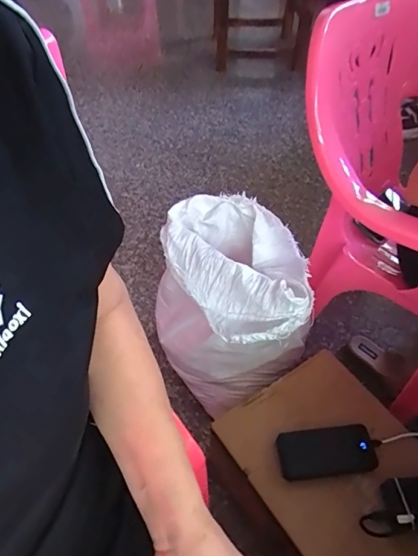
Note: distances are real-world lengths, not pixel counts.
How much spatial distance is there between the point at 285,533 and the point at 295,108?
1.691m

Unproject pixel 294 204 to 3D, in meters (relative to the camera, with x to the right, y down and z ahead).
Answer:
(0.279, -0.240, 1.388)

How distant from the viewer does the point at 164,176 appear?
1.501 meters

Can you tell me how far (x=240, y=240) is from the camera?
0.869 m

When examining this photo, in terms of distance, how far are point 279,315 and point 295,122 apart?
1.256 meters

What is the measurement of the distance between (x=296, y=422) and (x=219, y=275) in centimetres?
29.1

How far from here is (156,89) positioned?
196.0cm

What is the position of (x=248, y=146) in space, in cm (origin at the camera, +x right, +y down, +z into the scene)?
(15.2, -50.7, 163.1)

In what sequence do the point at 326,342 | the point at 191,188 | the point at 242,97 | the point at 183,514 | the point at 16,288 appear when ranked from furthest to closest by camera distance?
the point at 242,97 → the point at 191,188 → the point at 326,342 → the point at 183,514 → the point at 16,288

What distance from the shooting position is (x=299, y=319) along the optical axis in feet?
2.382

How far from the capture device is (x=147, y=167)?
5.069 feet

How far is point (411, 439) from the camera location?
74.1cm

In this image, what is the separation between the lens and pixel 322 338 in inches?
42.27

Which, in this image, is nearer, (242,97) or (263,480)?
(263,480)

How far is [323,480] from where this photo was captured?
2.241 ft

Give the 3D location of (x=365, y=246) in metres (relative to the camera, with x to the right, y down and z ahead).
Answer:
(0.330, -0.066, 0.897)

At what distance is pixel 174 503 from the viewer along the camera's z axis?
0.320 m

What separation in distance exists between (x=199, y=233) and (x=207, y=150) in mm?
895

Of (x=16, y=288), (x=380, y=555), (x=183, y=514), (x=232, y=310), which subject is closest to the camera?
(x=16, y=288)

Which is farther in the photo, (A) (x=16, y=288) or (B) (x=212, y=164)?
(B) (x=212, y=164)

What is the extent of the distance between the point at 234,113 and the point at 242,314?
4.122ft

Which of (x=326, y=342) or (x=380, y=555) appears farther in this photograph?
(x=326, y=342)

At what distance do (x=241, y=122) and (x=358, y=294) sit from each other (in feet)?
3.037
